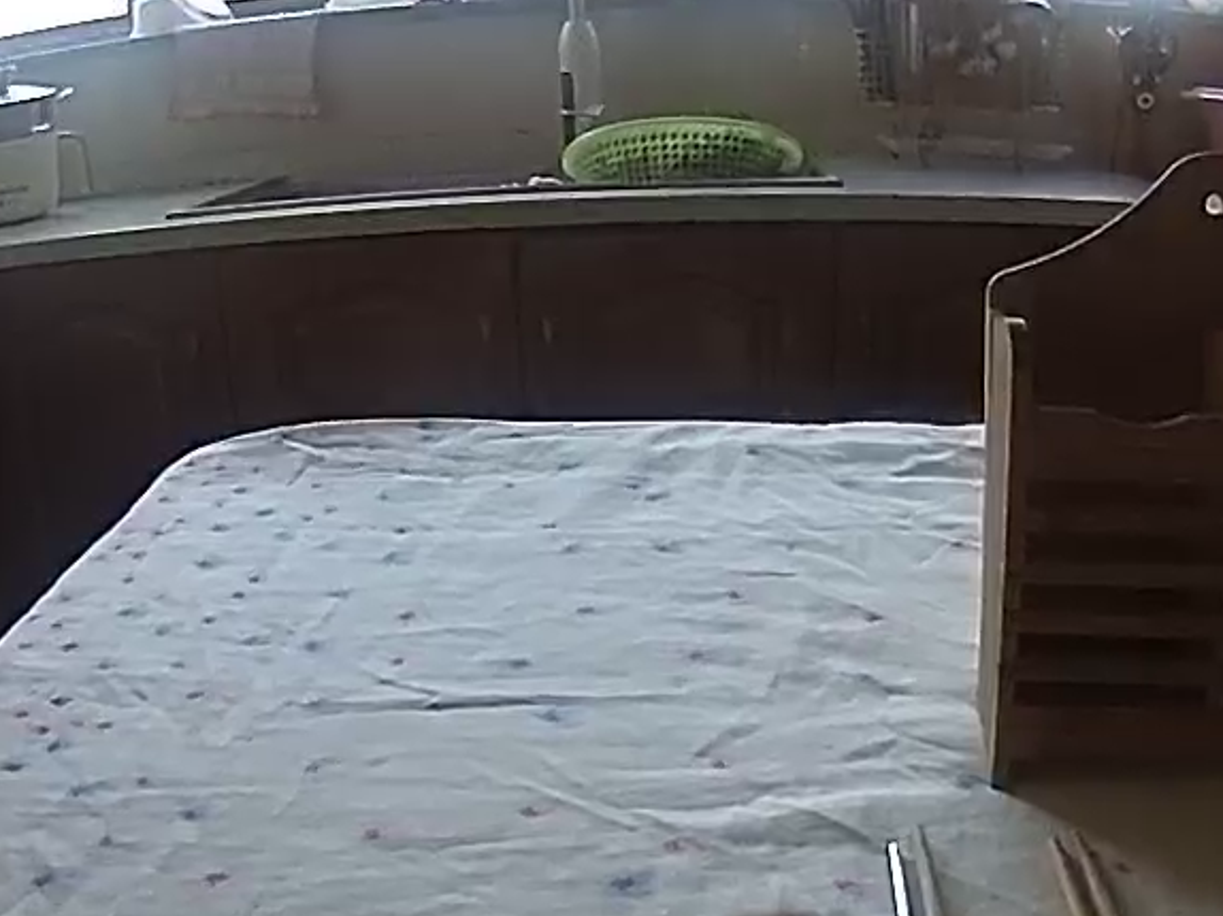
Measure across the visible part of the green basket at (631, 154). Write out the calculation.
Real size ≈ 28.8 cm
Edge pixels: (562, 156), (799, 143)
Size in pixels = √((799 − 562)² + (156 − 143)²) = 237 px
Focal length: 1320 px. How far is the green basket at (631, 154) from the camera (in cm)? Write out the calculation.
Depth = focal length × real size ÷ size in pixels = 1320 × 28.8 ÷ 237 = 160.4 cm
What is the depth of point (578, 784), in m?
0.397
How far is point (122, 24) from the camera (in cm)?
200.1
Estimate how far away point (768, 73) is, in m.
1.818
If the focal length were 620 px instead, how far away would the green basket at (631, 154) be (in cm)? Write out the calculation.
Depth = focal length × real size ÷ size in pixels = 620 × 28.8 ÷ 237 = 75.3 cm
